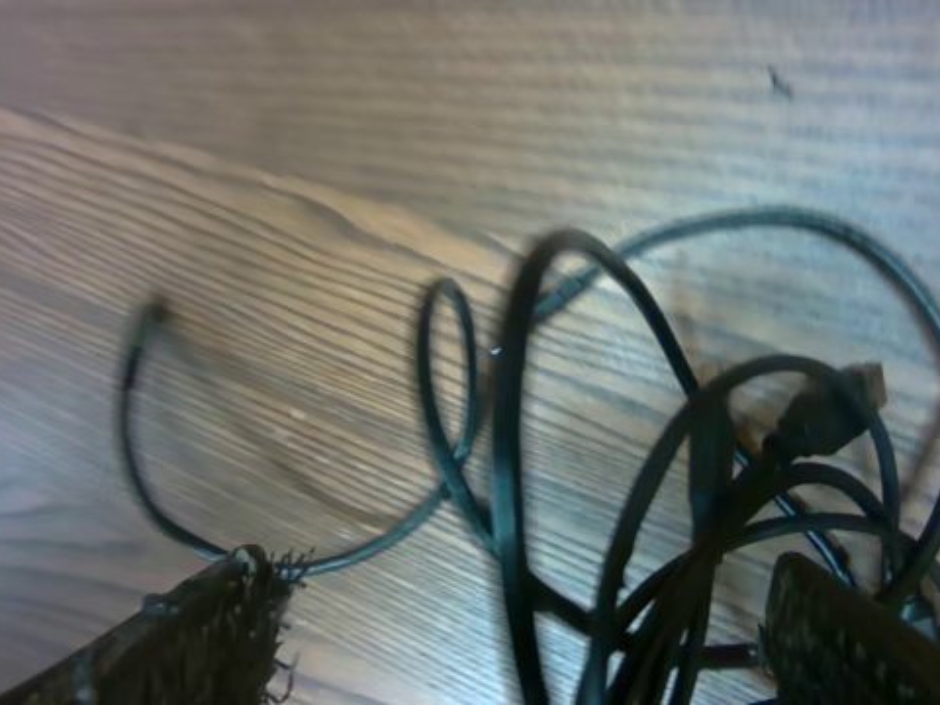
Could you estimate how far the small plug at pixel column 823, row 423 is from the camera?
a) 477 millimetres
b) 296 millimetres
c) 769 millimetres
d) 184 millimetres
d
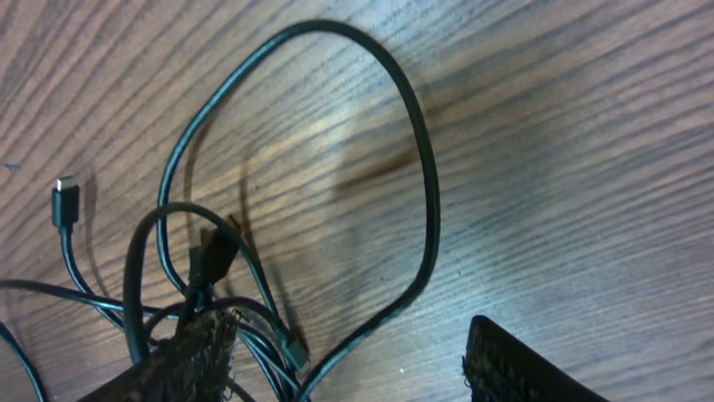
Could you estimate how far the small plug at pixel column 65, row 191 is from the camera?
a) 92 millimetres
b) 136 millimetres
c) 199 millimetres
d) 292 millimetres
c
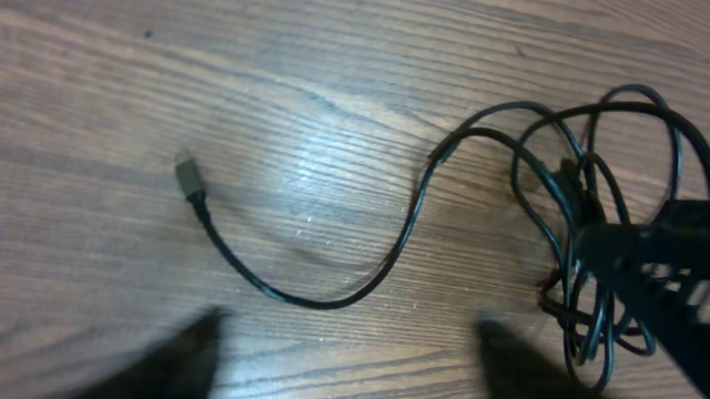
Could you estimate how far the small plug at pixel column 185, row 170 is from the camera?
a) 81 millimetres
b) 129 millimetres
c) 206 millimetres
c
